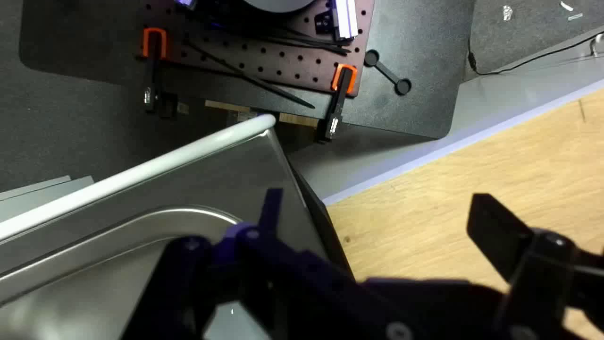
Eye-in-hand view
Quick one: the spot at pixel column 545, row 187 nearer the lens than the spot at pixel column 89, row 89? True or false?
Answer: true
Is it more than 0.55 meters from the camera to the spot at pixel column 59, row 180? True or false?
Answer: true
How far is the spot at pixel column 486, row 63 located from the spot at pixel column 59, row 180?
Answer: 1.57 meters
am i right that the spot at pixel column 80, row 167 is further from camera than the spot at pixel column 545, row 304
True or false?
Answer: true
